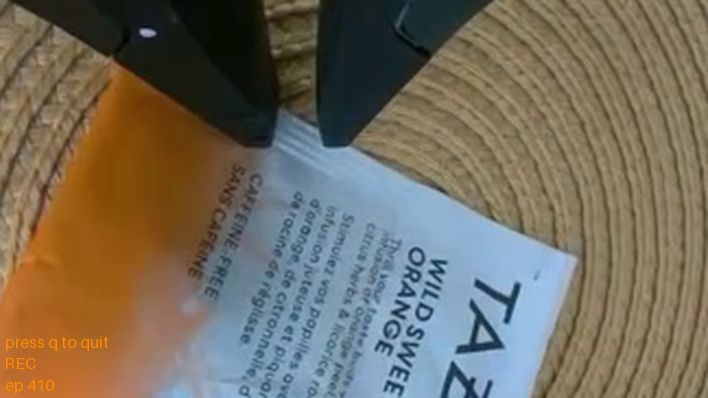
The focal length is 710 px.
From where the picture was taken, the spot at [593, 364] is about 12 cm away.
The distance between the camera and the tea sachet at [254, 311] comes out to 10 cm.
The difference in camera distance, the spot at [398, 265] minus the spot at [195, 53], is 3 cm.
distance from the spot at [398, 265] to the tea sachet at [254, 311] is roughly 2 cm
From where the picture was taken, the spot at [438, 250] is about 11 cm away.
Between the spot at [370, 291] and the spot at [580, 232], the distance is 4 cm.
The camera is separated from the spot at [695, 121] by 12 cm.
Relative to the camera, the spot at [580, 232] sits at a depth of 12 cm.
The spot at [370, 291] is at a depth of 10 cm.
